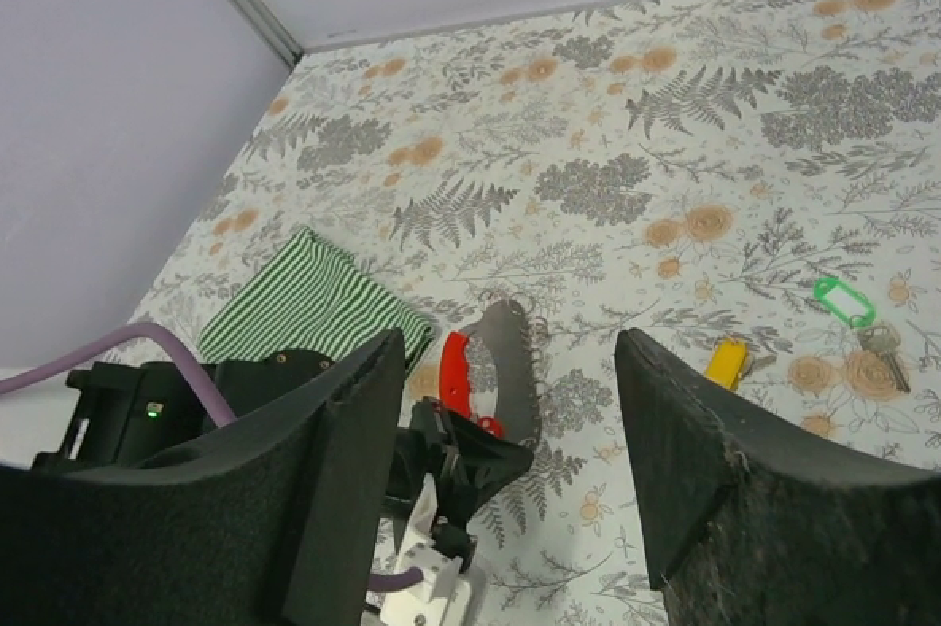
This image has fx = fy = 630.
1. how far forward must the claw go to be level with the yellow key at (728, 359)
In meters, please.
0.160 m
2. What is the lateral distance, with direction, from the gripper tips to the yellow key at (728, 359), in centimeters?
right by 15.9 cm
